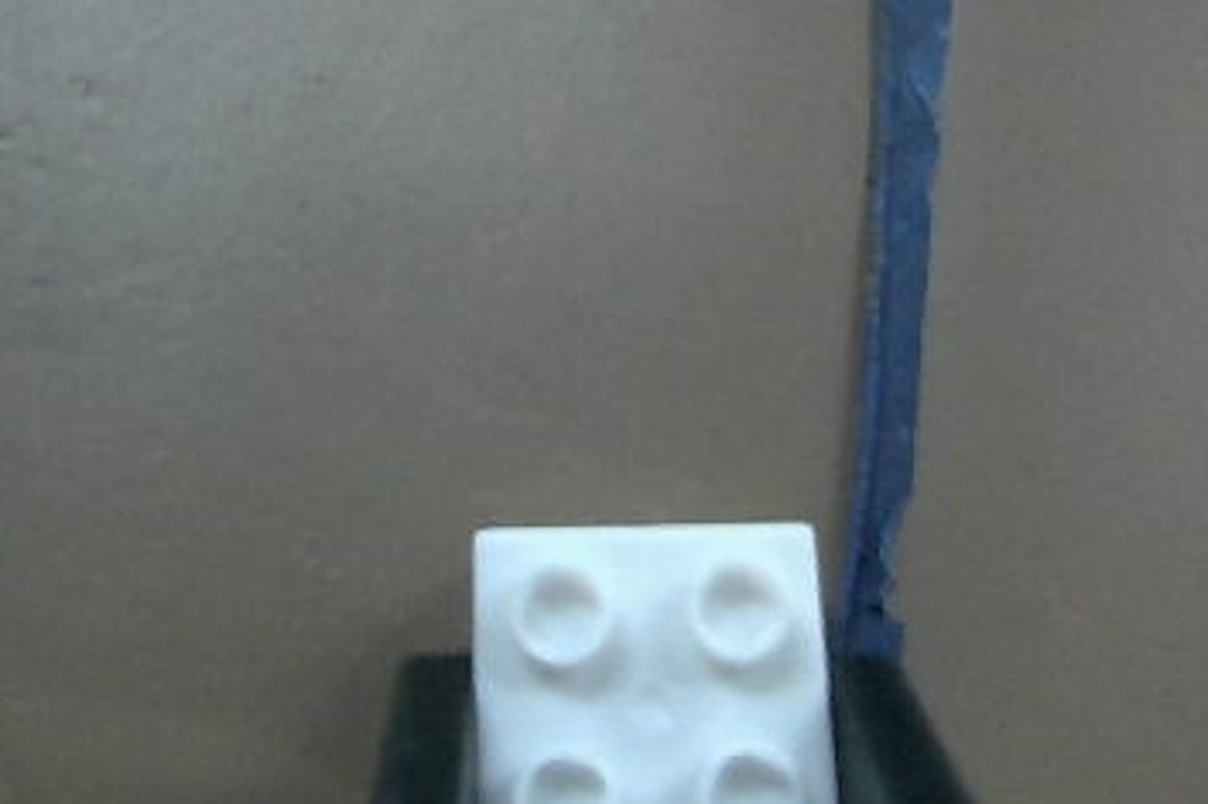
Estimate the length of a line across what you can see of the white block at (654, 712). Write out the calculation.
Physical size ~ 3.1 cm
Endpoints: (478, 716), (827, 709)
Size in pixels = sqrt((827 - 478)**2 + (716 - 709)**2) = 349 px
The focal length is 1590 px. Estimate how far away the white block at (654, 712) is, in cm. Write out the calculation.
Distance = focal length * physical size / size in pixels = 1590 * 3.1 / 349 = 14.1 cm
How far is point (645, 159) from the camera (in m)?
0.18
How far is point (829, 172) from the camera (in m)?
0.18
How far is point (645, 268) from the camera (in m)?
0.18
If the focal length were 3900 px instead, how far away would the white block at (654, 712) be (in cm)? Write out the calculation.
Distance = focal length * physical size / size in pixels = 3900 * 3.1 / 349 = 34.6 cm
